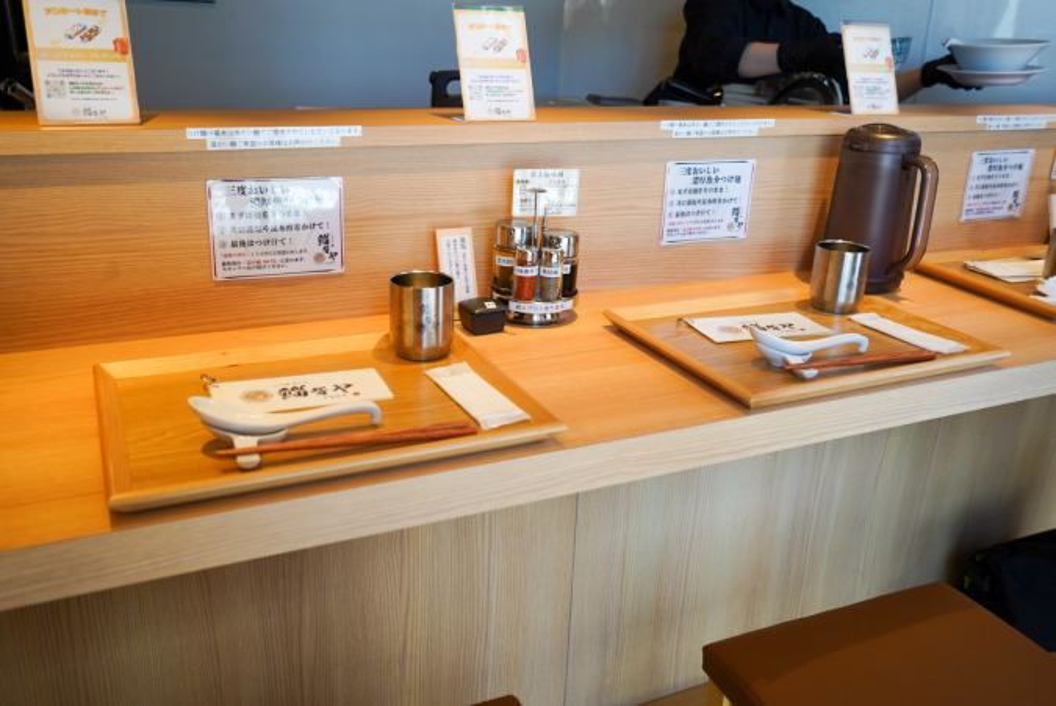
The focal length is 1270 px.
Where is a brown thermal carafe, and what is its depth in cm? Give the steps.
Position in the image: (883, 201)
Opposite edges: (880, 124), (887, 290)
Size in the image = √((887 − 880)² + (290 − 124)²) = 166 px
True size ≈ 20.8 cm
Distance from the camera = focal length × true size / size in the image = 1270 × 20.8 / 166 = 159.1 cm
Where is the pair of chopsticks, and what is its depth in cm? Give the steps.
Position in the image: (363, 440)
Opposite edges: (216, 453), (476, 428)
Size in the image = √((476 − 216)² + (453 − 428)²) = 261 px
True size ≈ 23.7 cm
Distance from the camera = focal length × true size / size in the image = 1270 × 23.7 / 261 = 115.3 cm
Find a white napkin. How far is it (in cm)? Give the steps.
Position in the image: (908, 334)
Opposite edges: (851, 316), (966, 349)
Size in the image = √((966 − 851)² + (349 − 316)²) = 120 px
True size ≈ 13.5 cm
Distance from the camera = focal length × true size / size in the image = 1270 × 13.5 / 120 = 142.9 cm
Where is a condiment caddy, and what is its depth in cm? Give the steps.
Position in the image: (535, 268)
Opposite edges: (532, 191), (542, 324)
Size in the image = √((542 − 532)² + (324 − 191)²) = 133 px
True size ≈ 15.3 cm
Distance from the camera = focal length × true size / size in the image = 1270 × 15.3 / 133 = 146.1 cm
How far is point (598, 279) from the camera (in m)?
1.606
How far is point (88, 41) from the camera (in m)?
1.248
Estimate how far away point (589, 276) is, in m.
1.599
